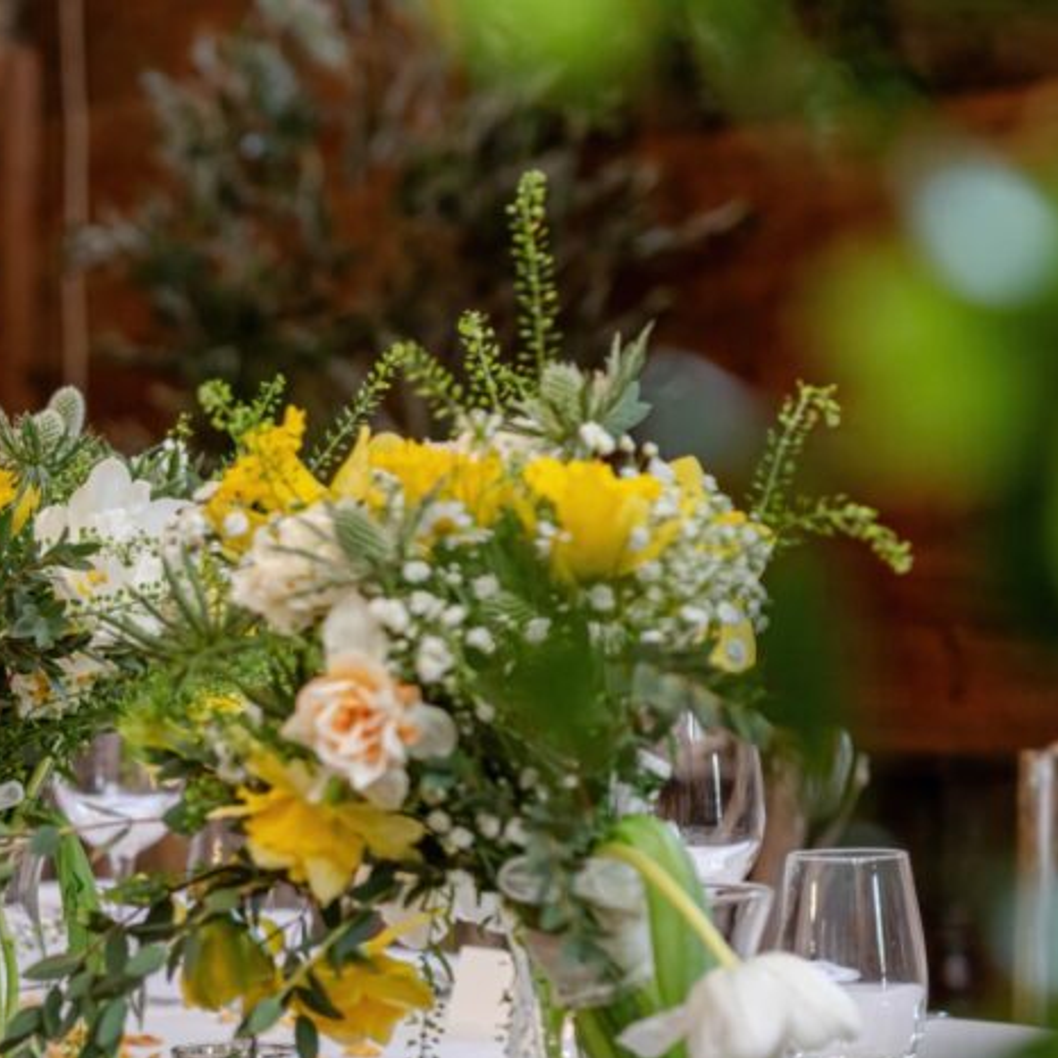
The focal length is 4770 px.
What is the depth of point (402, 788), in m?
1.834
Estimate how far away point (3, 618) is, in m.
2.209
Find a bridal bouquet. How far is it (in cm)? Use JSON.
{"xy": [493, 750], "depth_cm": 185.0}
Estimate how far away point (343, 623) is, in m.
1.847
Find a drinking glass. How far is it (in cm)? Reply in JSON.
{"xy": [866, 966], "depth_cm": 224.9}
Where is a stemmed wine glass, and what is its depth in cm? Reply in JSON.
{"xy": [714, 798], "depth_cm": 227.1}
